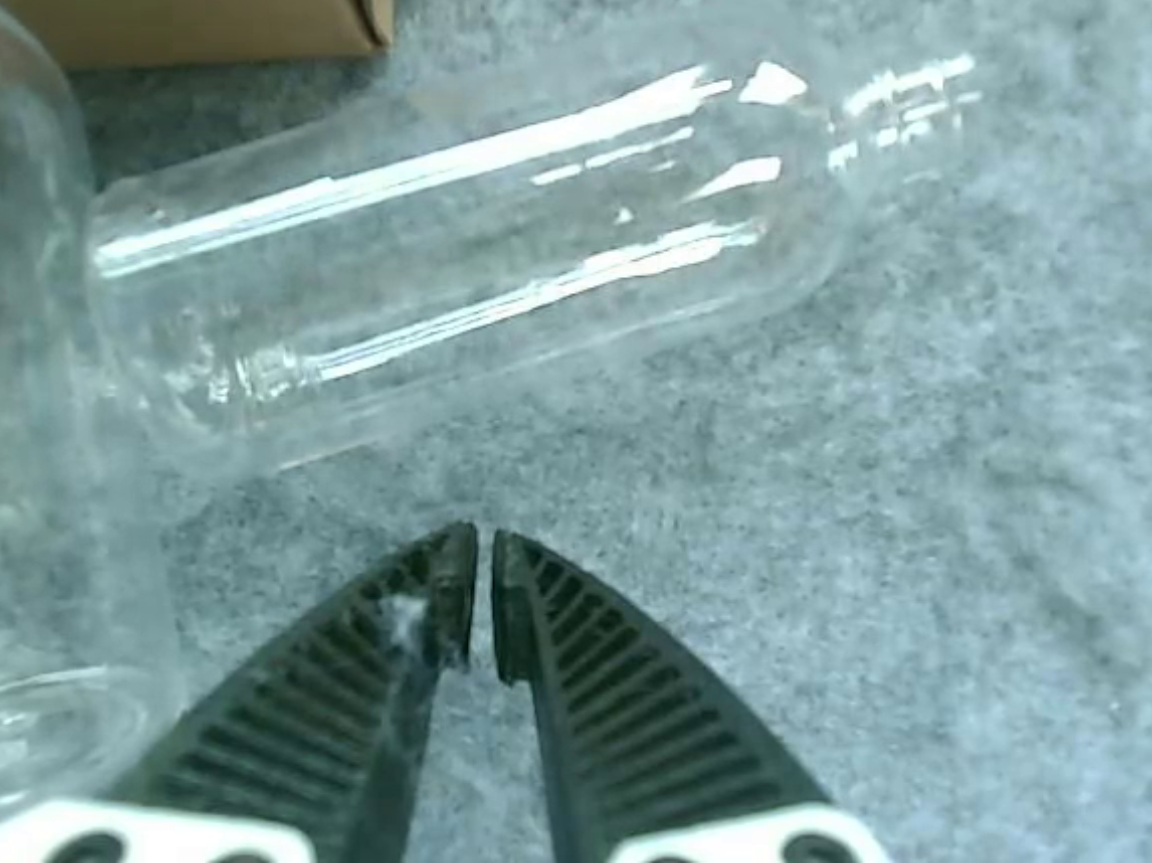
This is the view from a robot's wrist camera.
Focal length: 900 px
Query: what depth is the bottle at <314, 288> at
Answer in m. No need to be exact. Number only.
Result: 0.14
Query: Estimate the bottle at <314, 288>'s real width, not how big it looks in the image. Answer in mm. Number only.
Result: 49
